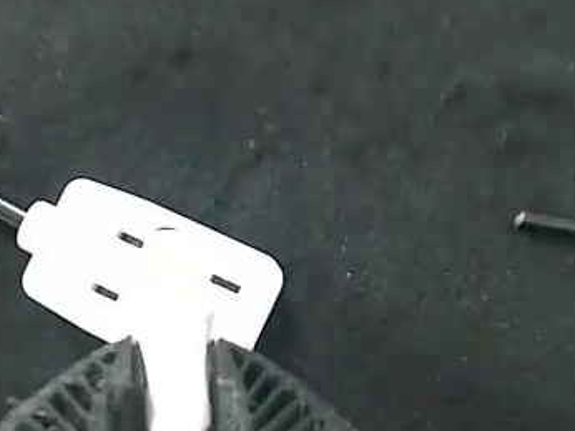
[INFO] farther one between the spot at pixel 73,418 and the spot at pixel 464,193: The spot at pixel 464,193
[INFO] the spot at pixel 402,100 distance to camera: 18.4 centimeters
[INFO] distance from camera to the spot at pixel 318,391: 16.8 centimeters
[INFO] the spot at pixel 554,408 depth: 17.0 centimeters
